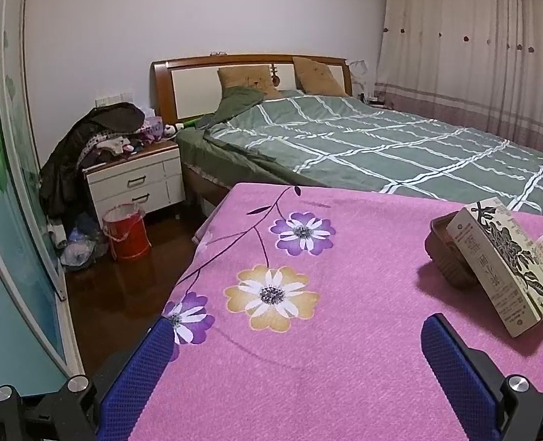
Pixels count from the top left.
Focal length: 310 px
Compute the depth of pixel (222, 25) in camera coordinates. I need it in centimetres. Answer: About 195.0 centimetres.
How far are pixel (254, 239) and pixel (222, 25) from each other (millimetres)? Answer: About 2253 millimetres.
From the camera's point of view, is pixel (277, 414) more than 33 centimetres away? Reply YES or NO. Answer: NO.
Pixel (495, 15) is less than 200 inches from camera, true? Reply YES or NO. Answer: YES.
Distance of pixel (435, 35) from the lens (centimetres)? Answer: About 239.5 centimetres.
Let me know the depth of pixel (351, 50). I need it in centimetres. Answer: About 276.7 centimetres.
